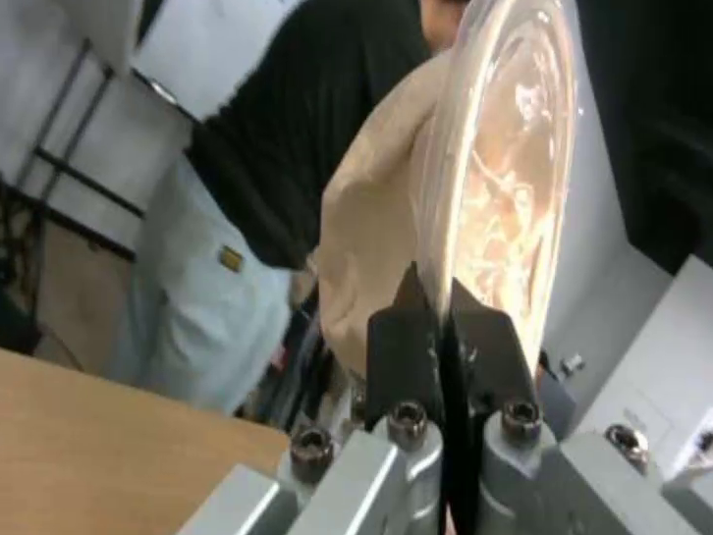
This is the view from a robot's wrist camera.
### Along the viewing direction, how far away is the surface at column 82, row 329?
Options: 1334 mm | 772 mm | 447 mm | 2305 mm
2305 mm

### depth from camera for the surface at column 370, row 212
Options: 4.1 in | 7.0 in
7.0 in

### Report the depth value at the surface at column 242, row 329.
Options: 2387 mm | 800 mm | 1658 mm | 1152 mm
1152 mm

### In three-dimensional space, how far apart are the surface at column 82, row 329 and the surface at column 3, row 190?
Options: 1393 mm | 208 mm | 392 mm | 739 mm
739 mm

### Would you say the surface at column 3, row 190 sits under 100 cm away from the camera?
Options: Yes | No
No

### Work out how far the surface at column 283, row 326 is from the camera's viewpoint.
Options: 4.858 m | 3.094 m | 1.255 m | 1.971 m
1.255 m

